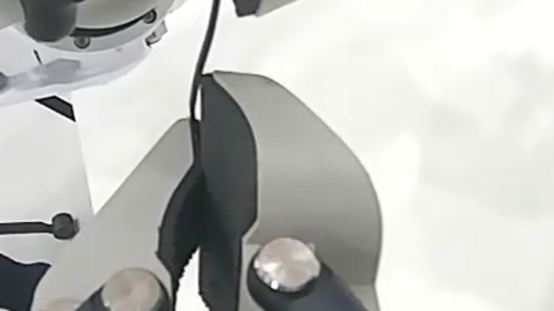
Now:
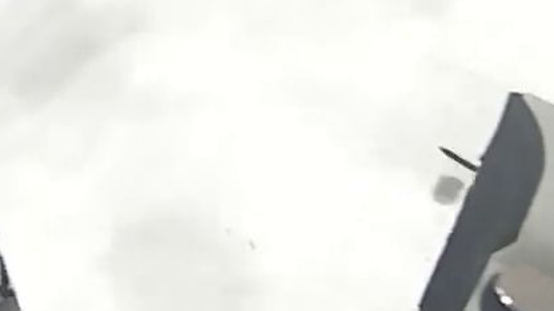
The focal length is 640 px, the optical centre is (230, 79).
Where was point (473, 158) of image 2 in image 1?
out of view
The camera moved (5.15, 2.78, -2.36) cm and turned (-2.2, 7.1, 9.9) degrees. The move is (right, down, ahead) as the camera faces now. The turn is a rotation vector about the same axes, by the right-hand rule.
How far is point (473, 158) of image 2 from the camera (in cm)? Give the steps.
In image 1: out of view, so can't triangulate
Depth ≈ 25.6 cm
